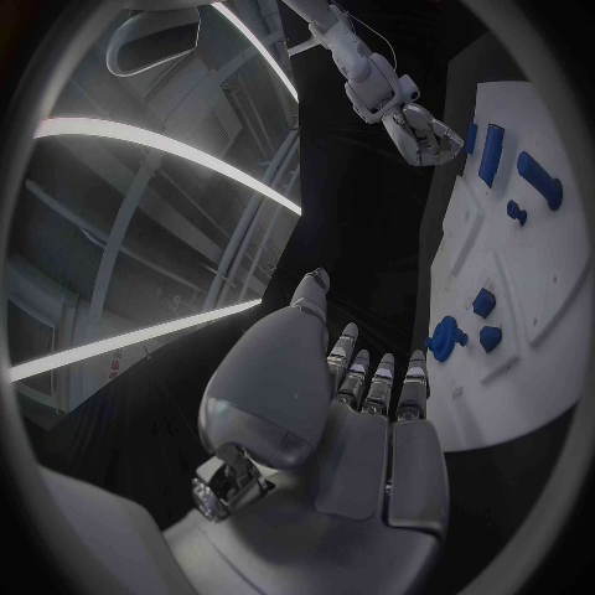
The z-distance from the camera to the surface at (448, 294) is 22.5 centimeters.
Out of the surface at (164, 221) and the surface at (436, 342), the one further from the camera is the surface at (164, 221).
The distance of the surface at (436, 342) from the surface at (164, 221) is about 262.8 centimeters.
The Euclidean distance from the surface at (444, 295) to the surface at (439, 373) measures 12.2 centimeters.
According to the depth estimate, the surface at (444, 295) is 23.9 centimeters from the camera.
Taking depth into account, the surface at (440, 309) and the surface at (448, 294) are 2.9 centimeters apart.
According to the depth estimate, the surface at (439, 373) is 18.8 centimeters from the camera.
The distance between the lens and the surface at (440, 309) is 24.4 centimeters.
